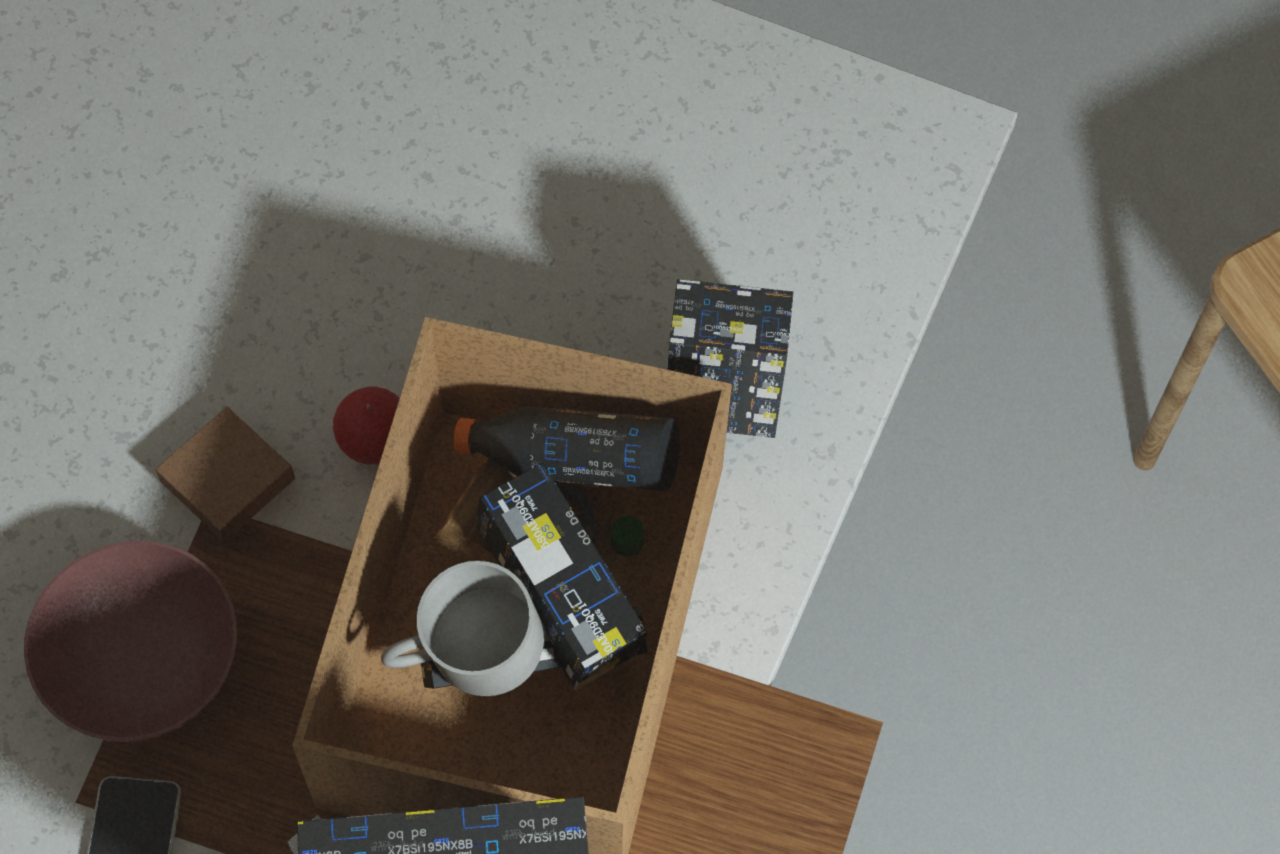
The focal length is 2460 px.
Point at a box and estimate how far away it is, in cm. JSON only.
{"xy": [560, 574], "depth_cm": 195.2}
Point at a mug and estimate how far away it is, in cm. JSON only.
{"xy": [475, 630], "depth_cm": 197.4}
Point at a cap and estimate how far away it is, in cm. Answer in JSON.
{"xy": [627, 536], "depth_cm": 211.3}
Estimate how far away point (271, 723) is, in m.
2.067
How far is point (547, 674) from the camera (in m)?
2.085
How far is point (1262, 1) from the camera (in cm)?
330.1
